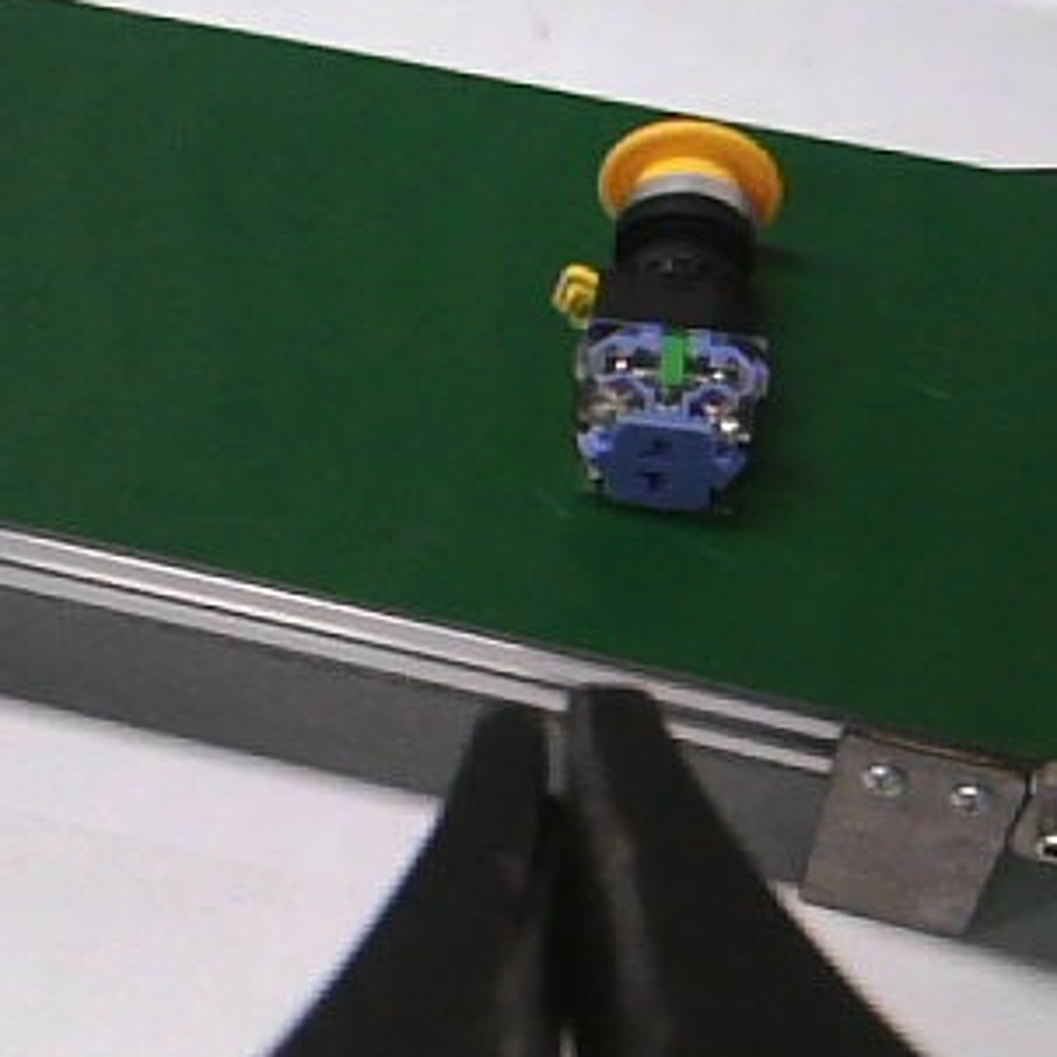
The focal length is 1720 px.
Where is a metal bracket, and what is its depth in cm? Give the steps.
Position in the image: (915, 824)
Edges: (824, 811), (1000, 855)
Size in the image = sqrt((1000 - 824)^2 + (855 - 811)^2) = 181 px
Actual size ≈ 3.3 cm
Depth = focal length * actual size / size in the image = 1720 * 3.3 / 181 = 31.4 cm
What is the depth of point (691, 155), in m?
0.350
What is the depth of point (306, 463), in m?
0.337
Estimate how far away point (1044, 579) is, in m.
0.324
